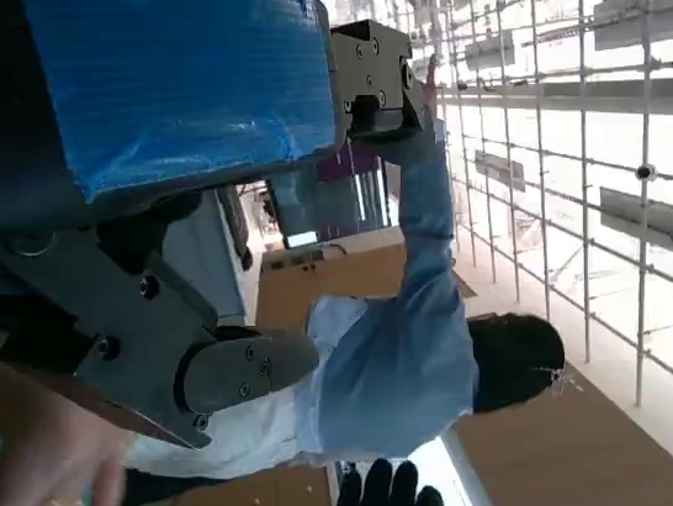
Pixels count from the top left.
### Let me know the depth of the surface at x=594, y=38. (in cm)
265.2 centimeters.

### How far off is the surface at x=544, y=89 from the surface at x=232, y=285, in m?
2.874 meters.

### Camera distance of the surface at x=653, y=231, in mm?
2498 millimeters.

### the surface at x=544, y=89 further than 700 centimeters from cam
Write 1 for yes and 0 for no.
0

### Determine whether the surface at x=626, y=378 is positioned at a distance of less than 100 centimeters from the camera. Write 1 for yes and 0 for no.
0

